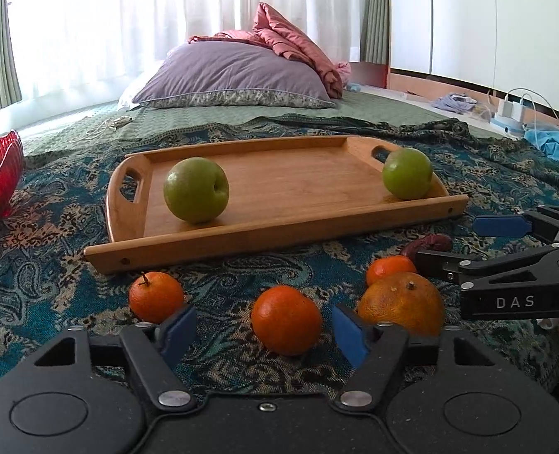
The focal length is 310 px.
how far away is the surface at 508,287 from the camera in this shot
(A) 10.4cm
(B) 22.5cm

(A)

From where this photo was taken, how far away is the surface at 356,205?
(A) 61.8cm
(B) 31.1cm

(B)

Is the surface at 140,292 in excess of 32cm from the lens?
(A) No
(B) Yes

(A)

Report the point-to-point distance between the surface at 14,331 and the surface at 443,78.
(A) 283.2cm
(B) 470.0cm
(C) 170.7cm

(C)

